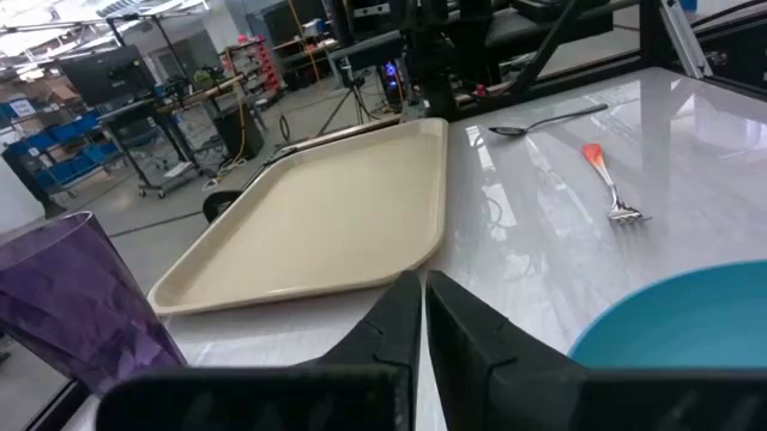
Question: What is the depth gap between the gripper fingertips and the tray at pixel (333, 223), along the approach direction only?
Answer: 37.4 centimetres

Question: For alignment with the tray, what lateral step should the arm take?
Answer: left: 8.0 centimetres

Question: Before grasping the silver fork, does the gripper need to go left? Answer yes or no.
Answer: no

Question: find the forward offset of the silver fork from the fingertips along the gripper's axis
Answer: 22.6 centimetres

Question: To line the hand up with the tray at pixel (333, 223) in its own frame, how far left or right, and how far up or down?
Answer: left: 8.0 centimetres / down: 12.1 centimetres

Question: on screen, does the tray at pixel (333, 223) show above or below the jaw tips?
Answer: above

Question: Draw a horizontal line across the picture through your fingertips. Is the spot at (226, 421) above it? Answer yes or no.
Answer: no

